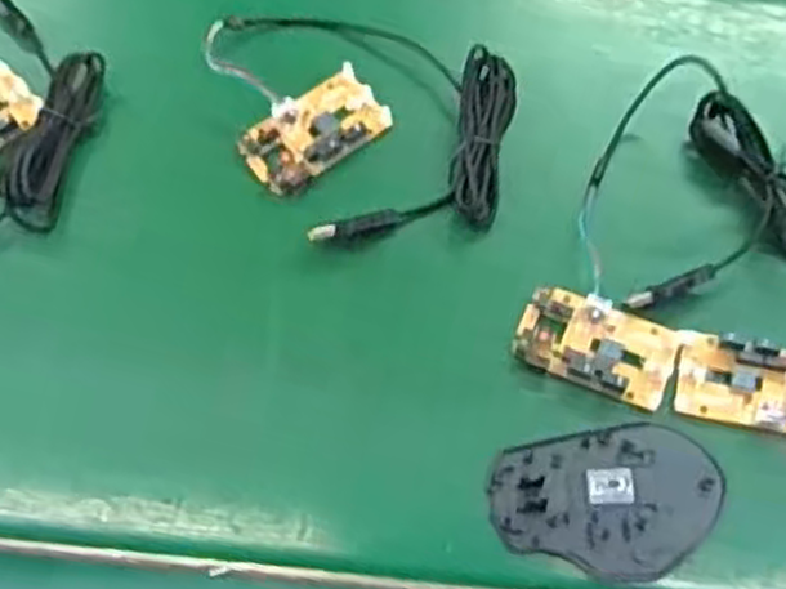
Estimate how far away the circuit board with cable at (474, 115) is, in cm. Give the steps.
Opposite edges: (212, 64), (512, 66)
Physical size ≈ 16.2 cm
Size in the image = √((512 - 212)² + (66 - 64)²) = 300 px
Focal length ≈ 1020 px
Depth = focal length × physical size / size in the image = 1020 × 16.2 / 300 = 55.1 cm
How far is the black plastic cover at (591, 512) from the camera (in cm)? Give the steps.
Opposite edges: (486, 498), (725, 498)
Physical size ≈ 11.2 cm
Size in the image = 725 - 486 = 239 px
Depth = focal length × physical size / size in the image = 1020 × 11.2 / 239 = 47.8 cm
